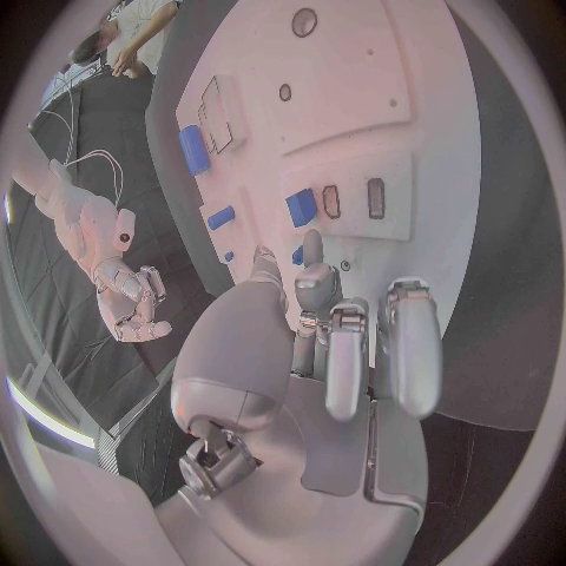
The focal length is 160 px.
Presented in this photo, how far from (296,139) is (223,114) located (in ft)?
0.30

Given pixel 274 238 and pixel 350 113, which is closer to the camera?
pixel 350 113

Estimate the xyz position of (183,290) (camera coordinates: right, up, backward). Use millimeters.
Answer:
(-769, -30, -1067)

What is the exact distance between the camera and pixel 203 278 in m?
0.59

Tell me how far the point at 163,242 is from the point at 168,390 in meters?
0.80

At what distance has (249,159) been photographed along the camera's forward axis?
0.531 feet

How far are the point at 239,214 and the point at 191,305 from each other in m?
1.18

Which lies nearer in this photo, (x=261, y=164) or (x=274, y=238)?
(x=261, y=164)

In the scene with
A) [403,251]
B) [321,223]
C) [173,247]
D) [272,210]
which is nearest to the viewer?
[403,251]

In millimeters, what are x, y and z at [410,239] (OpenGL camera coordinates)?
(98, 28, -99)

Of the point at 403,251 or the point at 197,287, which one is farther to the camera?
the point at 197,287

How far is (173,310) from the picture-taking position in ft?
3.35

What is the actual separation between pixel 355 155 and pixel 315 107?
0.137 feet

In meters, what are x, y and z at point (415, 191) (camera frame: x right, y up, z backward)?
(0.091, 0.053, -0.082)

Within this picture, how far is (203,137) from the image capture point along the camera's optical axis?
0.601 feet

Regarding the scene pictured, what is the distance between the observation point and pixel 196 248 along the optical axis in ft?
1.55

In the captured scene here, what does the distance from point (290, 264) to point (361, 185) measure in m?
0.12

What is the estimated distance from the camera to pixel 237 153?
0.17 meters

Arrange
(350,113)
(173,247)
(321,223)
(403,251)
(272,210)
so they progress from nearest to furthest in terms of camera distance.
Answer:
(350,113), (403,251), (321,223), (272,210), (173,247)

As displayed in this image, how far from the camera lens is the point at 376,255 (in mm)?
126

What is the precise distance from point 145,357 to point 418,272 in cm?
140.9

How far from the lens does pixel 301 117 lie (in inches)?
3.93

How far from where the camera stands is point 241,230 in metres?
0.22
